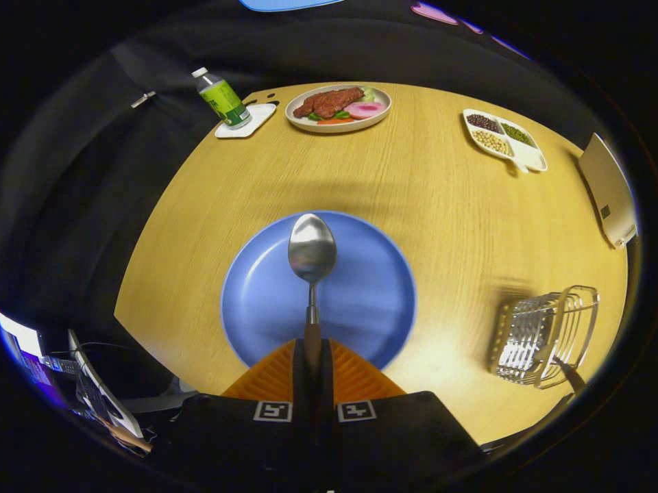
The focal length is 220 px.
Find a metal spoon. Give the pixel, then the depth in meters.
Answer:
(312,255), 0.169 meters

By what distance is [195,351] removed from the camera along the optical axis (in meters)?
0.224

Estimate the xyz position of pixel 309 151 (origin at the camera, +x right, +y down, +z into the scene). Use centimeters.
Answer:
(-2.9, -17.2, 32.5)

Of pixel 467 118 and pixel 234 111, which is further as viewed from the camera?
pixel 234 111

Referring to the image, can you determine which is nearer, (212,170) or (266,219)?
(266,219)

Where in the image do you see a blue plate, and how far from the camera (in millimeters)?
(262,301), 233 millimeters

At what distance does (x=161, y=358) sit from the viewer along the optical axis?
228mm

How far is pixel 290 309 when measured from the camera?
22.4 cm

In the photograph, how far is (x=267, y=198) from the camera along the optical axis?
30.0 cm

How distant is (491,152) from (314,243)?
0.316 m

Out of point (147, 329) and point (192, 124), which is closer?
point (147, 329)

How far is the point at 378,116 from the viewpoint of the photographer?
0.957ft

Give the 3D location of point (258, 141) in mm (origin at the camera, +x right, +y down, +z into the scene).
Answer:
(-131, -232, 370)

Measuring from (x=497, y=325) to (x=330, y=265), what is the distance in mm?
193

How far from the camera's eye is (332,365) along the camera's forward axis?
0.100 metres

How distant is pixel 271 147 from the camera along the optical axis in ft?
1.154

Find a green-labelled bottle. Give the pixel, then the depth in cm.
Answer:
(222,99), 31.5 cm

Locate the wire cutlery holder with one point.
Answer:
[546,335]

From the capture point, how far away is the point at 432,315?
19.6 cm

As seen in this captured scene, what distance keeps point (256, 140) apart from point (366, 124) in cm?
21.1
